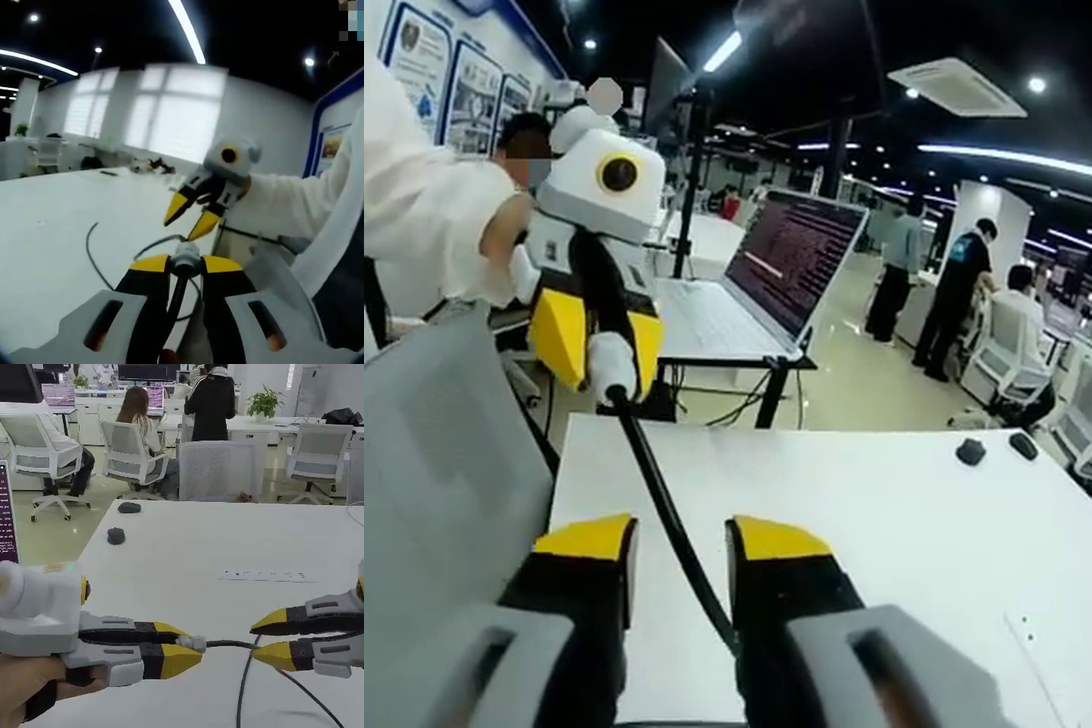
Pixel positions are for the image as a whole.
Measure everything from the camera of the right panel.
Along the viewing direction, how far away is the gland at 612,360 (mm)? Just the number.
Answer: 176
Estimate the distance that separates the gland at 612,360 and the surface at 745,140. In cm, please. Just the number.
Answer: 509.3
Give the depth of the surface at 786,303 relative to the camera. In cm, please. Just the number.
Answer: 64.1
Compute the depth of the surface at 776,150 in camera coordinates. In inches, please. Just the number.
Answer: 175.8
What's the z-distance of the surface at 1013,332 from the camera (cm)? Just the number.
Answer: 216.5
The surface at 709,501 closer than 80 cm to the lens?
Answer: Yes.
